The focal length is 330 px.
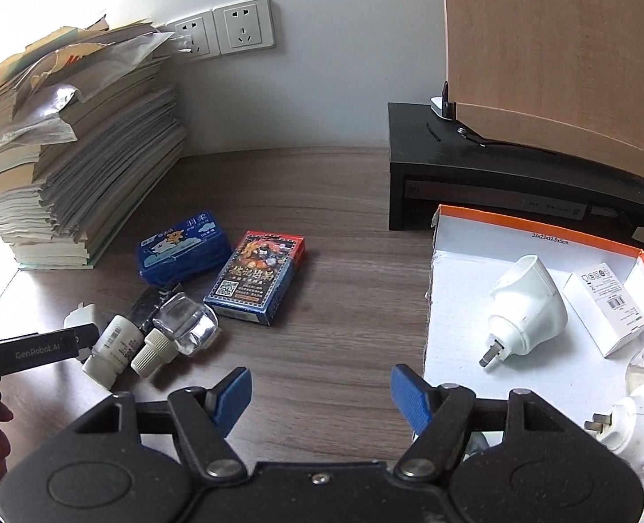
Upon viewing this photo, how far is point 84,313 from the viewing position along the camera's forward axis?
24.7cm

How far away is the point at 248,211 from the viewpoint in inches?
14.99

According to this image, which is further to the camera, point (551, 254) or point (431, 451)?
point (551, 254)

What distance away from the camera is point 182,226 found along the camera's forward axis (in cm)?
31.6

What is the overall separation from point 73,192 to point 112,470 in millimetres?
371

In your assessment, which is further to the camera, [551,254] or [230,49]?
[230,49]

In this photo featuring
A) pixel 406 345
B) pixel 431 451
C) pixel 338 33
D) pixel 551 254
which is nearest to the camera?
pixel 431 451

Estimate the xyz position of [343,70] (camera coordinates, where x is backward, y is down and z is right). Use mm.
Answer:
(-418, -275, 30)

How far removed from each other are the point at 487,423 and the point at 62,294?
434mm

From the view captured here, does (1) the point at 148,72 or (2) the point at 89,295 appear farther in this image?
(1) the point at 148,72

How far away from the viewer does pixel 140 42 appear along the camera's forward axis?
1.057 feet

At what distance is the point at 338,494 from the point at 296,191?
0.380 meters

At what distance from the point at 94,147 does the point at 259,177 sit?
0.227 m

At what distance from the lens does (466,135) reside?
11.89 inches

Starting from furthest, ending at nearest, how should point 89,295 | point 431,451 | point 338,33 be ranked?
point 338,33 → point 89,295 → point 431,451

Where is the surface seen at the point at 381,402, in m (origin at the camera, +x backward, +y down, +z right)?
(-0.203, 0.093, 0.040)

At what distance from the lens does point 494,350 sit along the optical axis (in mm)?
196

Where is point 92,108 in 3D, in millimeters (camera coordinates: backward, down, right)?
(-304, -196, -278)

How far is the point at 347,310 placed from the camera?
0.263 m

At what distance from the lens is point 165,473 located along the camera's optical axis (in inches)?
1.84

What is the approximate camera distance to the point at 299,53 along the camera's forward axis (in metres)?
0.410

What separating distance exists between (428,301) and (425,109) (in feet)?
0.886

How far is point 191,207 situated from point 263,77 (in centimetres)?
22.5
